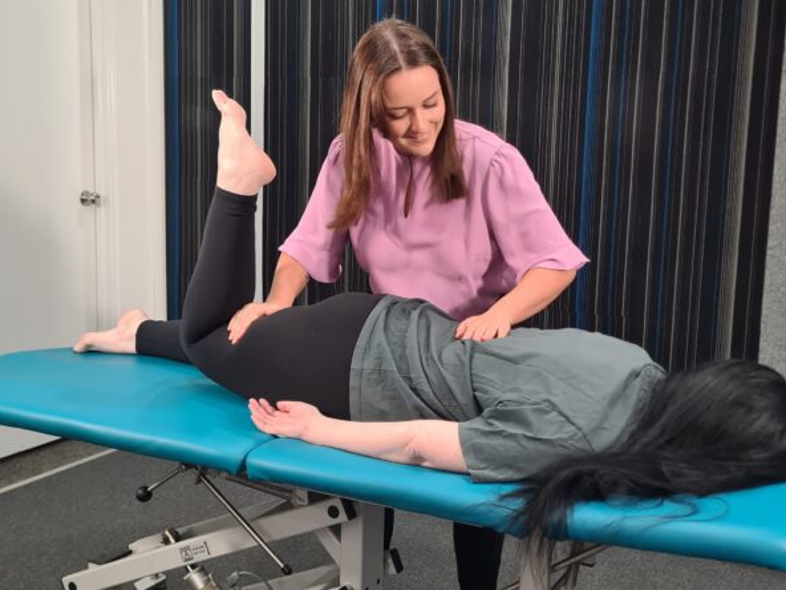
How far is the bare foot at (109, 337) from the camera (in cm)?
242.8
